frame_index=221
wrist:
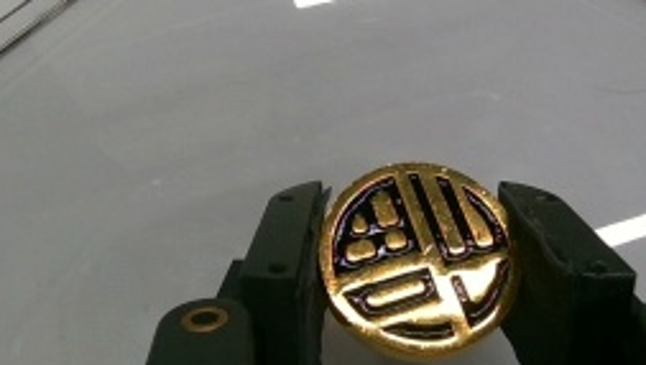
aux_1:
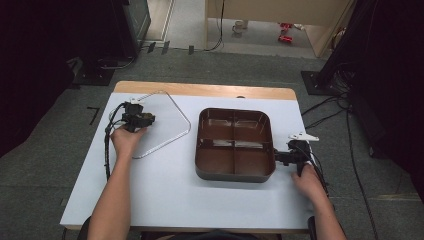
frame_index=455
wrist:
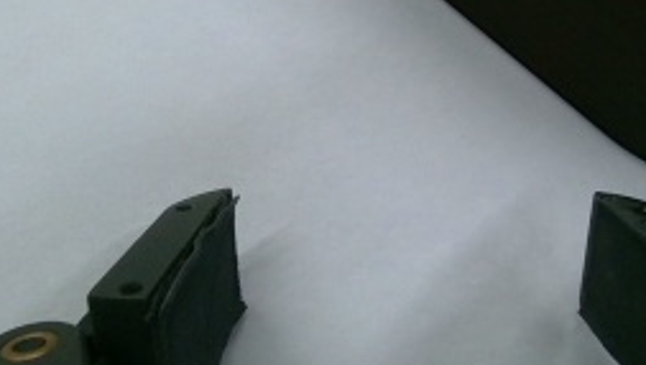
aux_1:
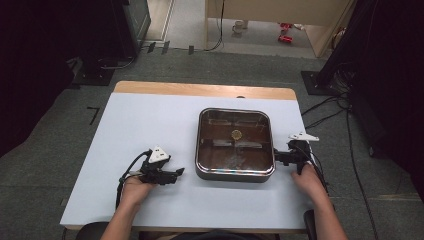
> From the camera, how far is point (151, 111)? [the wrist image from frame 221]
6 inches
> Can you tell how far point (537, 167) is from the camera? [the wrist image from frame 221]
5 inches
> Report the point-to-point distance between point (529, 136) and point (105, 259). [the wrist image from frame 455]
4 inches
